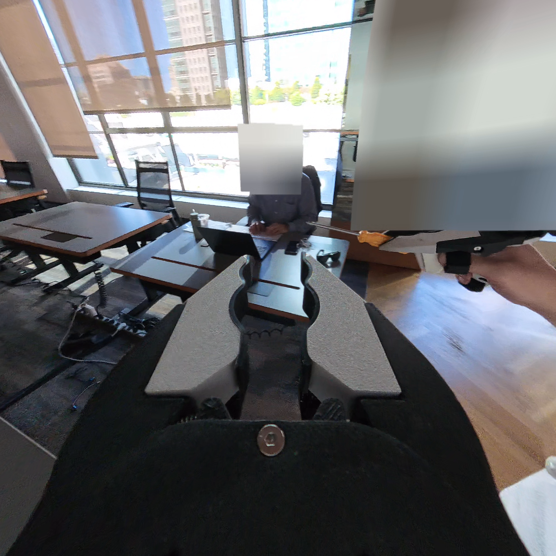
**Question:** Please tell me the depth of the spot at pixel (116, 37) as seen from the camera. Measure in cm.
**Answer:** Approximately 277.8 cm

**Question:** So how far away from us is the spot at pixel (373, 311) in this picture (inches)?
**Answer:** Approximately 3.6 in

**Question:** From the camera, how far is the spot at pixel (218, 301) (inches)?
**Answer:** Approximately 3.8 in

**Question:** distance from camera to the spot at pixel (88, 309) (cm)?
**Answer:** Approximately 182.8 cm

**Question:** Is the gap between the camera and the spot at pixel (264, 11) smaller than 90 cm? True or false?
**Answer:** False

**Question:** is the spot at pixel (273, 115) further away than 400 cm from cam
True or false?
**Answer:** False

